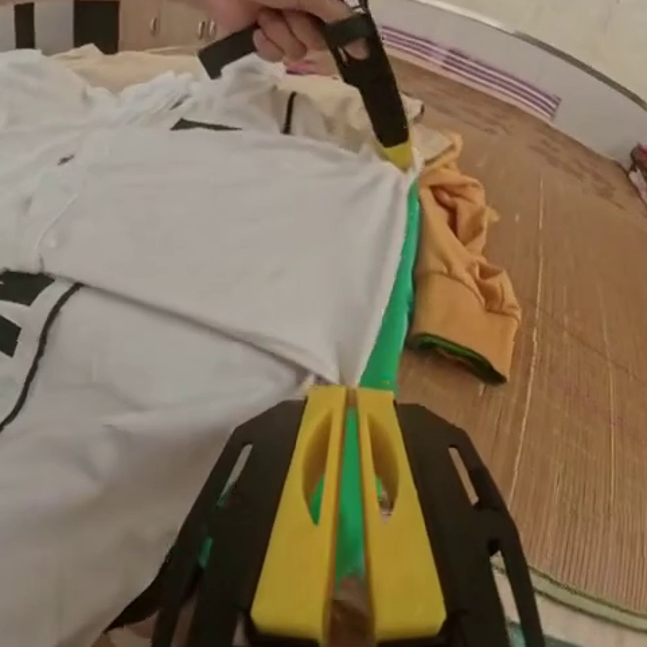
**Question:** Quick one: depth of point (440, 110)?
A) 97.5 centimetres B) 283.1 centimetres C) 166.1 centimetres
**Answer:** A) 97.5 centimetres

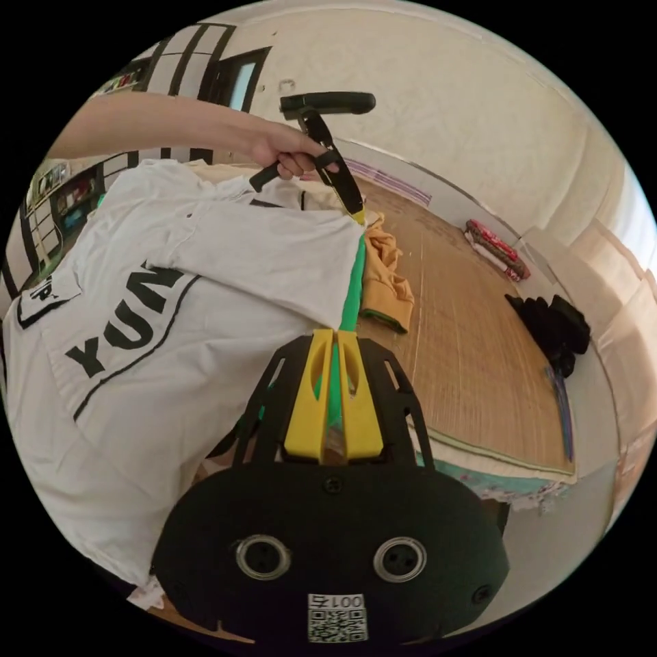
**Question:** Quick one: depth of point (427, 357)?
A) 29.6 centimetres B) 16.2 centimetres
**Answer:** A) 29.6 centimetres

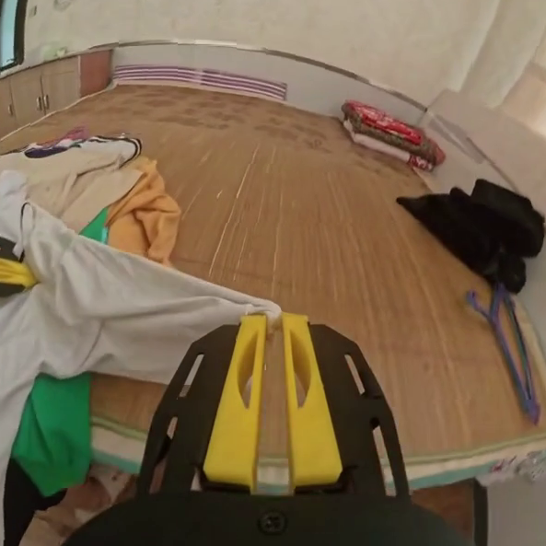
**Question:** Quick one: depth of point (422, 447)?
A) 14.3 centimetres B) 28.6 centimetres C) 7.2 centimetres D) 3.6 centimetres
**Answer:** B) 28.6 centimetres

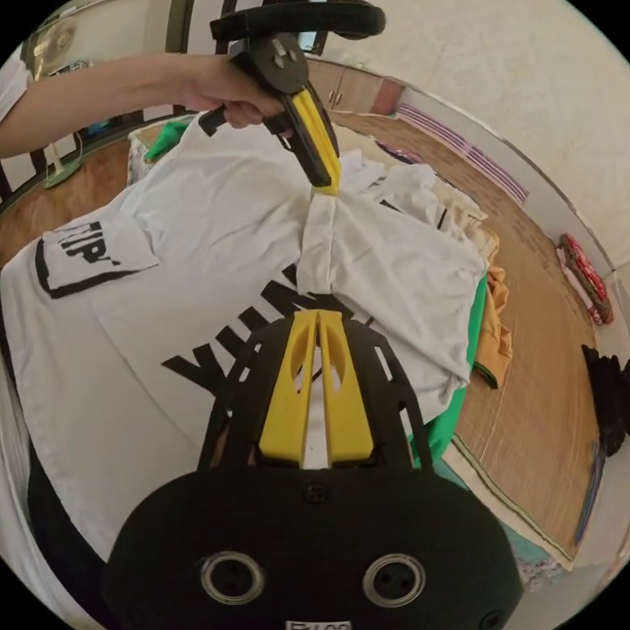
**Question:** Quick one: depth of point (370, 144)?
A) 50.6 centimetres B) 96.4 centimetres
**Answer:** A) 50.6 centimetres

